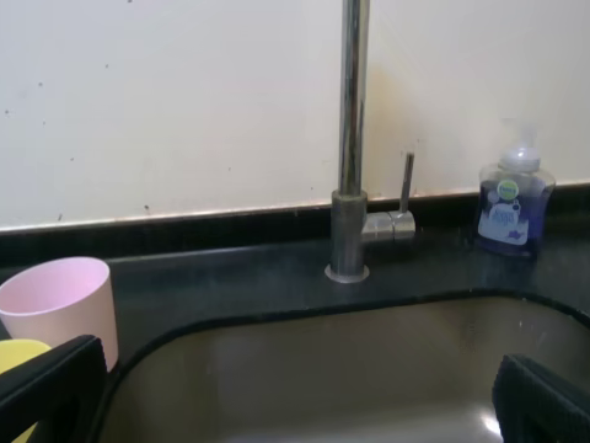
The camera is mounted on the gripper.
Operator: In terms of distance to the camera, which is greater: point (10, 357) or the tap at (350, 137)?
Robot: tap at (350, 137)
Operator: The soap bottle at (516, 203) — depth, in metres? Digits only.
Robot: 0.454
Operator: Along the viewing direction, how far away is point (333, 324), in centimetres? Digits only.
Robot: 36.9
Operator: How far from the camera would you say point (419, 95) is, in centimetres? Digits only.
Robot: 48.2
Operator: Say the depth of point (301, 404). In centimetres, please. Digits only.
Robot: 36.1
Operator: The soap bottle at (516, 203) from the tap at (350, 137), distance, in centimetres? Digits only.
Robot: 22.7
